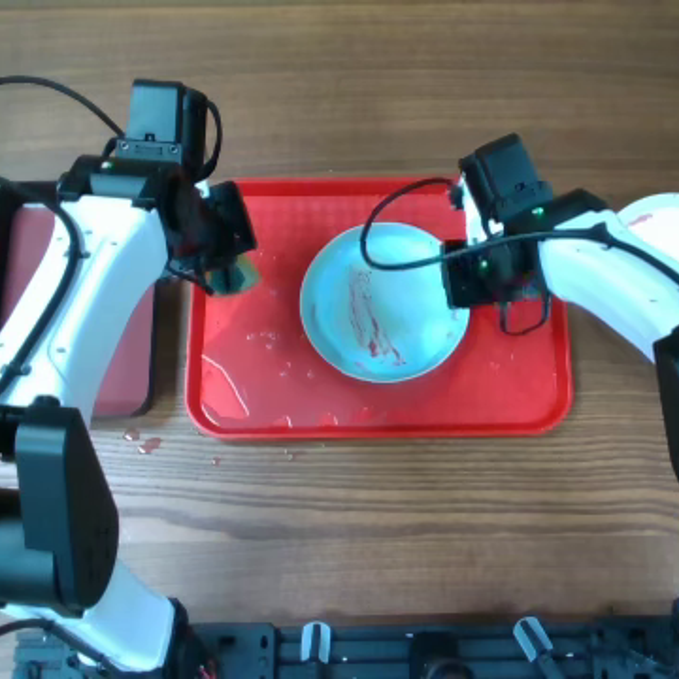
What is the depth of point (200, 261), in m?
0.761
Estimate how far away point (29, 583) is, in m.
0.459
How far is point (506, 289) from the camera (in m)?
0.813
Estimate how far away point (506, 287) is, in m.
0.808
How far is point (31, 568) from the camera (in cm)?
45.6
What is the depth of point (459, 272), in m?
0.843
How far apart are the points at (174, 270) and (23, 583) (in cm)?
36.6
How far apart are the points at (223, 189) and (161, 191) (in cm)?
19.1
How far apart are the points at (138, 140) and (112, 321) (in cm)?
18.3
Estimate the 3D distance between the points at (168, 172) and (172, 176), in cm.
0.9
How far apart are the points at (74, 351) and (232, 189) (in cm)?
32.3
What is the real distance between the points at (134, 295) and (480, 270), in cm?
36.3
